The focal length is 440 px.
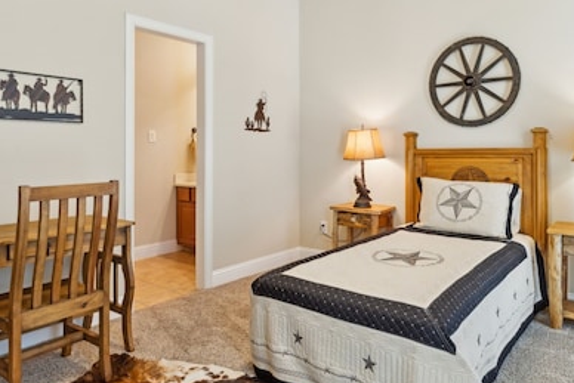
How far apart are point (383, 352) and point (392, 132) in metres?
2.50

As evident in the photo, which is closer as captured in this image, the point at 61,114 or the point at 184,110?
the point at 61,114

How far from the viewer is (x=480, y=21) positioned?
10.7 feet

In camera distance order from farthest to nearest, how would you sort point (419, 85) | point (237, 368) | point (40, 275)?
point (419, 85) > point (237, 368) > point (40, 275)

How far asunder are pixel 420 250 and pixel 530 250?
86 centimetres

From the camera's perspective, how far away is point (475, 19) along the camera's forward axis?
10.8 ft

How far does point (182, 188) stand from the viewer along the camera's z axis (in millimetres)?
5181

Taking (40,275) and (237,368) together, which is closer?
(40,275)

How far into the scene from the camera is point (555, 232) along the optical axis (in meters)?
2.67

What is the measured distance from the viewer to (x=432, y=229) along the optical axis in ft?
10.3

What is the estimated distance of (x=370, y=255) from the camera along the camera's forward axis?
254cm

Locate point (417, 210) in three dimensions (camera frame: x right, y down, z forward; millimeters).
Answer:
(1124, 155, 3669)

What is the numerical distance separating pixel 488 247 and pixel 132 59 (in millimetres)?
2741

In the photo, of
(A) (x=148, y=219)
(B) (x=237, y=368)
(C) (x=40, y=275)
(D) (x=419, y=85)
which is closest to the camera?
(C) (x=40, y=275)

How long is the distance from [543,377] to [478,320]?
675mm

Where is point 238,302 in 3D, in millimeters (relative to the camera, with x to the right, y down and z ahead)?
(-352, 831, 3473)

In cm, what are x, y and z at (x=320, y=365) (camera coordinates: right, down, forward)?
(16, 76, 200)

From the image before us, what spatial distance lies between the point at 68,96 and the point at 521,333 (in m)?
3.18

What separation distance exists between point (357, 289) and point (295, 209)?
263cm

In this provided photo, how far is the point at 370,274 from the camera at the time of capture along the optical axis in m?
2.19

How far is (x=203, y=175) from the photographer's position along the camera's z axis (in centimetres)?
376

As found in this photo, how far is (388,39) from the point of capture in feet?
12.5

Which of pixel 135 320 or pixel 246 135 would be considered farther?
pixel 246 135
